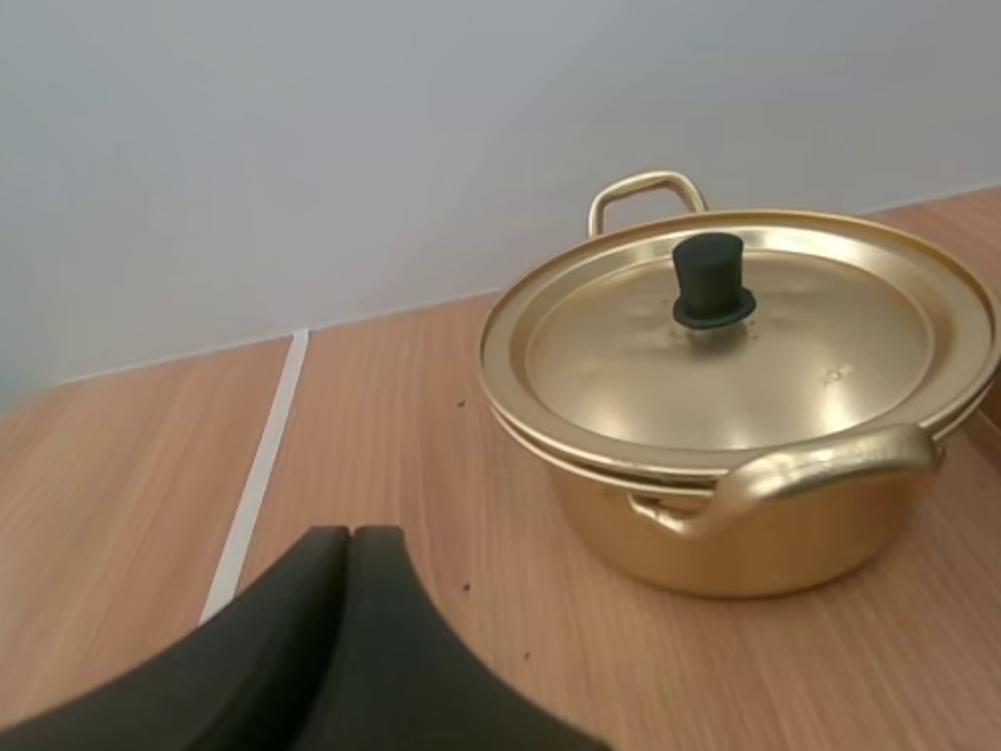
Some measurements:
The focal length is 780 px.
The pot at column 727, row 503 is the target; the vertical direction the black knob needs to travel in the image is down.
To be in the horizontal centre of the wrist-camera image, the pot at column 727, row 503 would need to be nudged to the left.
With the camera unmoved, the horizontal direction the black knob must move in to be centred is left.
